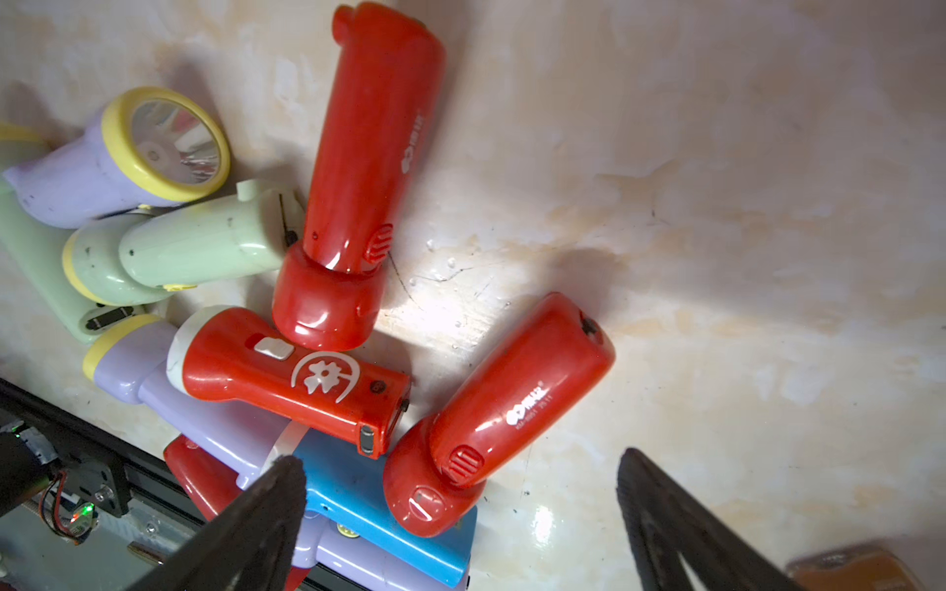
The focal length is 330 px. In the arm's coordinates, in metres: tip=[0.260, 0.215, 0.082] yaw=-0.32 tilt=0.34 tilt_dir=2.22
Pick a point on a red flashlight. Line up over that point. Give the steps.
Red flashlight: pixel (553, 358)
Going straight down, the gripper lands at: (490, 393)
Gap right in the image ≈ 0.022 m
Gap up in the image ≈ 0.018 m
Image right, in the arm's axes = (cos(yaw), sin(yaw)) = (cos(-0.32), sin(-0.32)) = (0.949, -0.315)
Image up, in the arm's axes = (-sin(yaw), cos(yaw)) = (0.315, 0.949)
Move = gap right × image right + gap up × image up = 0.022 × (0.949, -0.315) + 0.018 × (0.315, 0.949) = (0.027, 0.010) m
New position = tip + move = (0.260, 0.215) + (0.027, 0.010) = (0.287, 0.225) m
Length of the move = √(0.027² + 0.010²) = 0.029 m
Lined up before the move (within 0.02 m)? 0.029 ≥ 0.02, so no
